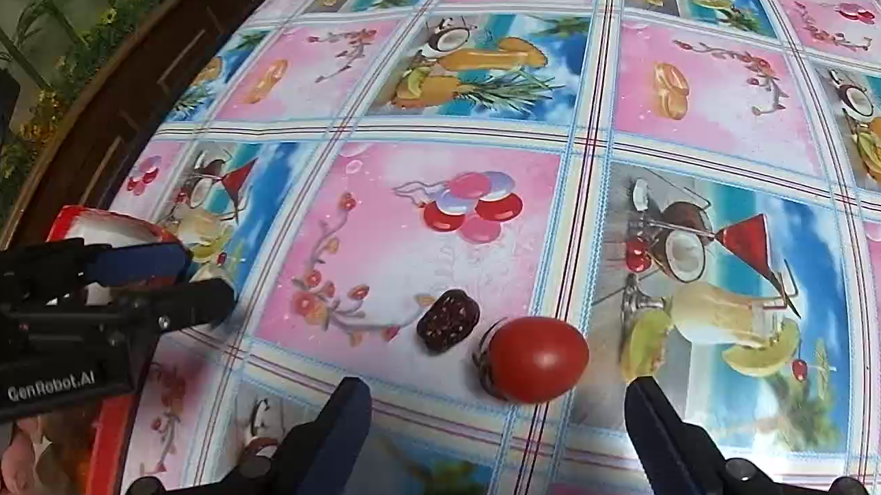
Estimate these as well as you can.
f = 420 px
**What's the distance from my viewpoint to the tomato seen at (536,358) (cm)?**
The camera is 13.1cm from the tomato seen at (536,358).

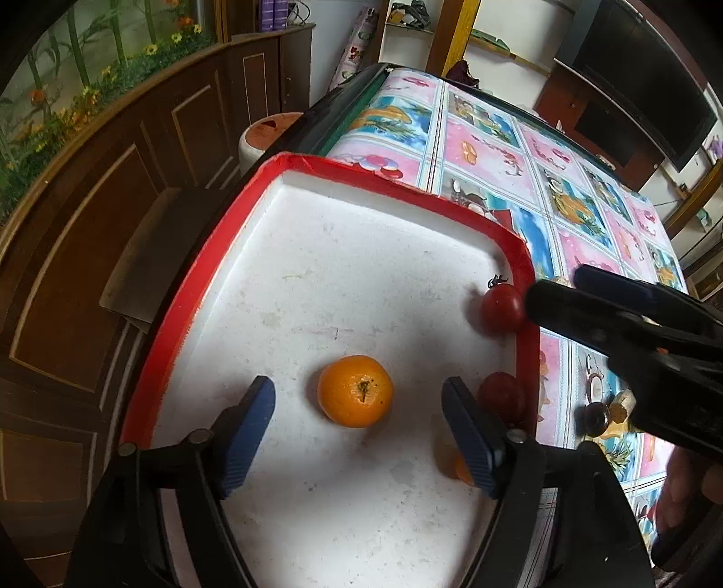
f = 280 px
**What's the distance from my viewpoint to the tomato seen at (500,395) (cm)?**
The camera is 13.0cm from the tomato seen at (500,395).

